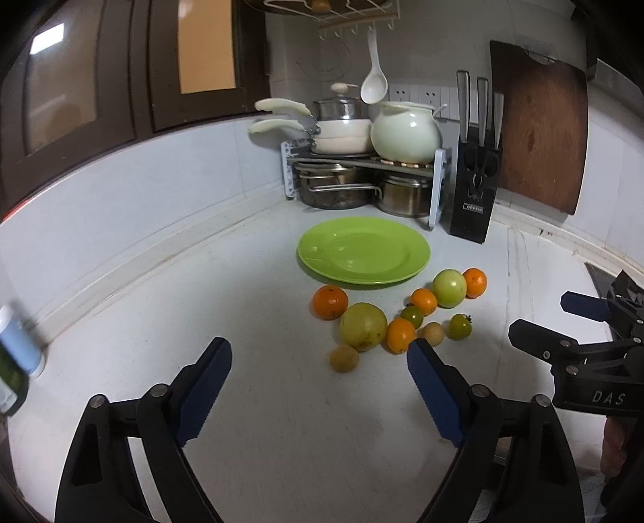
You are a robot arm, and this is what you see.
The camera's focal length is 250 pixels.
If a crop box centered on the small brown round fruit at pixel column 343, row 358 were slid until it was centered on the black knife block at pixel column 473, row 198, would it slide left or right? Right
To push the black knife block at pixel column 473, row 198 away from the large yellow-green fruit at pixel column 363, row 324, should I put my hand on the left or right side of the black knife block at pixel column 473, row 198, as seen from the camera? Left
In a top-to-bottom list of what's in the photo, would the black knife block at pixel column 473, row 198 be placed ahead of the small brown round fruit at pixel column 343, row 358? Yes
Held up at the same distance, which would hide a smaller area of the wall behind it, the black knife block at pixel column 473, row 198 or the small brown round fruit at pixel column 343, row 358? The small brown round fruit
Suppose a radar at the camera lens pinged once. Would the echo off the black knife block at pixel column 473, row 198 arrive before the echo off the small brown round fruit at pixel column 343, row 358? No
